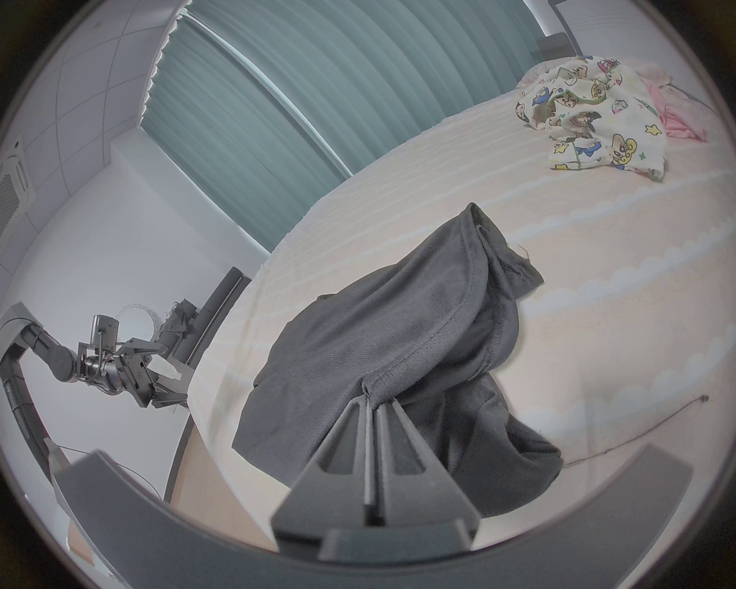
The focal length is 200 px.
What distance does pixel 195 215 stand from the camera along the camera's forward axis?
1.737 meters

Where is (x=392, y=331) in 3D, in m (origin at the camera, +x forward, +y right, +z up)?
(0.132, 0.017, -0.024)

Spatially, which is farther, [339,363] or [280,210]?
[280,210]

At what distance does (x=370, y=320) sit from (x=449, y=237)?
0.093 m

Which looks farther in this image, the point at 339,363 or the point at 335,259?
the point at 335,259

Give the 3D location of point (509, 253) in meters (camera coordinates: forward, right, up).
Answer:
(0.126, 0.105, 0.031)

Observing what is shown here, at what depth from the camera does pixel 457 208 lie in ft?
0.786

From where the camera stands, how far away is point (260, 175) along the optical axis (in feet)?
5.256

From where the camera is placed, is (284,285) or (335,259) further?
(284,285)

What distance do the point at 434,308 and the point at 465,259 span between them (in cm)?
4.3

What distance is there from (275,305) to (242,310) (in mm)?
316

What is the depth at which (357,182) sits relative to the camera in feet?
2.866

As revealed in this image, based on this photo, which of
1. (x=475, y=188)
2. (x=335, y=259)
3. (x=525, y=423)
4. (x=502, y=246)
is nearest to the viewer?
(x=525, y=423)

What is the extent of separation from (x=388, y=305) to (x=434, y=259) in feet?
0.171

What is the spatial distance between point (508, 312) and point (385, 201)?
0.396 meters

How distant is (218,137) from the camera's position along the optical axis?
1284 millimetres

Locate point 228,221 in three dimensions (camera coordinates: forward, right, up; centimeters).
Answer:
(203.7, -170.4, 91.0)

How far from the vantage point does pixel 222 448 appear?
0.745 feet

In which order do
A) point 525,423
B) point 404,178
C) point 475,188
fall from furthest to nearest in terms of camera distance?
point 404,178 → point 475,188 → point 525,423

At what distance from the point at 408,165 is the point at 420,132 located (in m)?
0.984

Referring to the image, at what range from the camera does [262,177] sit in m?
1.611

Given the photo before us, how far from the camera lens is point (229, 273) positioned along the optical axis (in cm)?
200.5

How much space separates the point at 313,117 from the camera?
114.6cm
